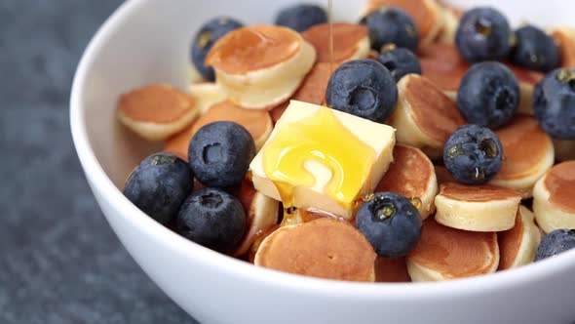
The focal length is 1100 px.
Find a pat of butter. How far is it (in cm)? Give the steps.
Location: (323, 169)
Edges: (251, 169), (393, 147)
Size in the image = sqrt((393 - 251)^2 + (169 - 147)^2) = 144 px
Physical size ≈ 3.1 cm
Depth = focal length * physical size / size in the image = 1100 * 3.1 / 144 = 23.7 cm
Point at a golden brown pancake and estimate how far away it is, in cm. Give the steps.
Location: (320, 251)
Edges: (259, 247), (375, 256)
Size in the image = sqrt((375 - 259)^2 + (256 - 247)^2) = 116 px
Physical size ≈ 2.4 cm
Depth = focal length * physical size / size in the image = 1100 * 2.4 / 116 = 22.8 cm
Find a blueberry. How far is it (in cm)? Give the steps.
Location: (363, 90)
Edges: (328, 82), (397, 99)
Size in the image = sqrt((397 - 328)^2 + (99 - 82)^2) = 71 px
Physical size ≈ 1.6 cm
Depth = focal length * physical size / size in the image = 1100 * 1.6 / 71 = 24.8 cm
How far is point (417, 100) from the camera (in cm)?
26.0
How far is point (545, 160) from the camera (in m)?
0.259
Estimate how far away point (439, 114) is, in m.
0.263
